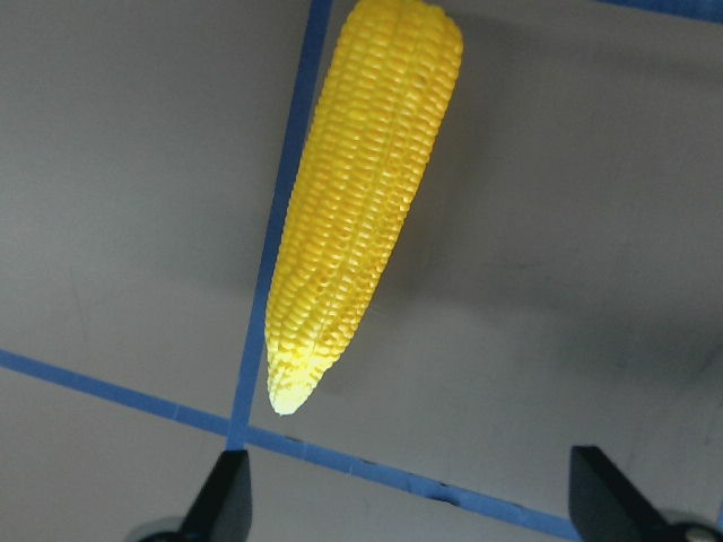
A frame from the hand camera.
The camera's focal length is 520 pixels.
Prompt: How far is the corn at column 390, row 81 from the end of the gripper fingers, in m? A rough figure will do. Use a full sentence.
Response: The straight-line distance between the gripper tips and the corn is 0.14 m.

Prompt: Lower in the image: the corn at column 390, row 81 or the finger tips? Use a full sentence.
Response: The finger tips are lower in the image.

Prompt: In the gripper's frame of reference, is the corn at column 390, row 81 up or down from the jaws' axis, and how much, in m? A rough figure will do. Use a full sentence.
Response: The up/down move of the end effector in its own frame that lines it up with the corn at column 390, row 81 is 0.13 m up.

